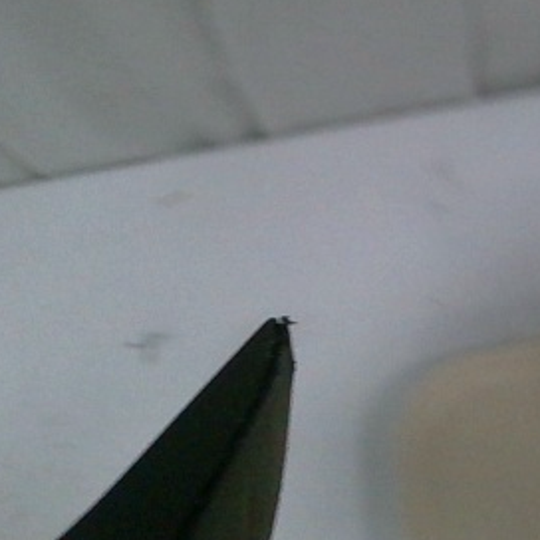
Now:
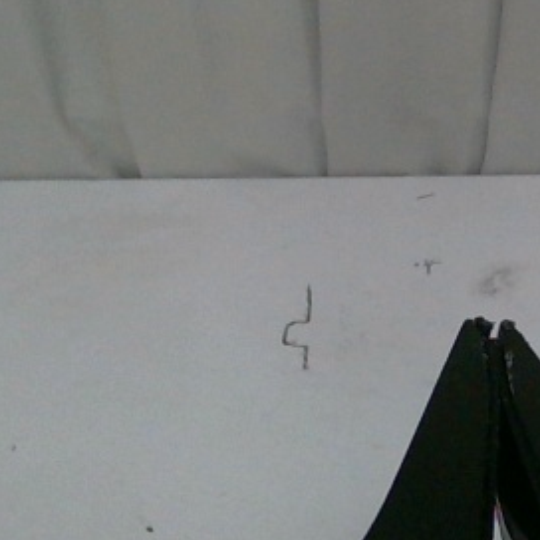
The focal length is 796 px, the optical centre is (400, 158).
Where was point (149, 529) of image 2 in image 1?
out of view
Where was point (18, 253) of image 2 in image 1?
out of view
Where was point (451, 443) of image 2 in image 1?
on the gripper
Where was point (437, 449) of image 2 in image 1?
on the gripper
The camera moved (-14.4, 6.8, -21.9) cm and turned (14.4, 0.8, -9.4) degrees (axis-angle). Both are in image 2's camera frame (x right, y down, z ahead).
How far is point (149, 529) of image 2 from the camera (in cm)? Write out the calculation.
In image 1: out of view, so can't triangulate
Depth by eye ≈ 35.5 cm
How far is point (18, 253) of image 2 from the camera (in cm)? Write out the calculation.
In image 1: out of view, so can't triangulate
Depth by eye ≈ 53.1 cm
